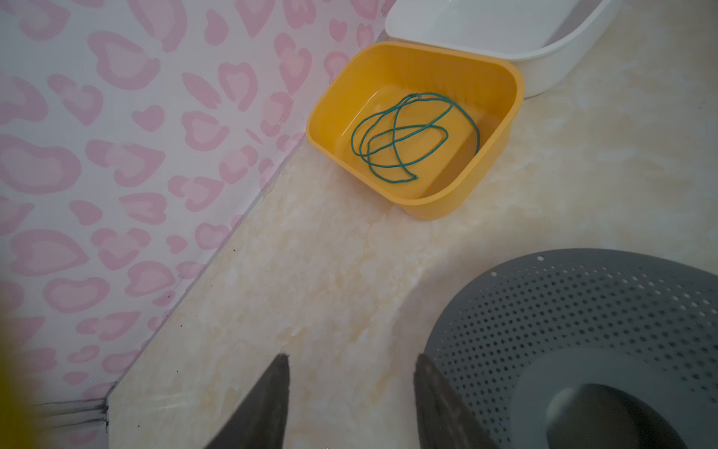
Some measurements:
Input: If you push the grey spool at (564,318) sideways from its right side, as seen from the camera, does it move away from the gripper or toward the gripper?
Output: Toward the gripper
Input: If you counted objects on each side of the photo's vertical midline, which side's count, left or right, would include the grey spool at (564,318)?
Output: Right
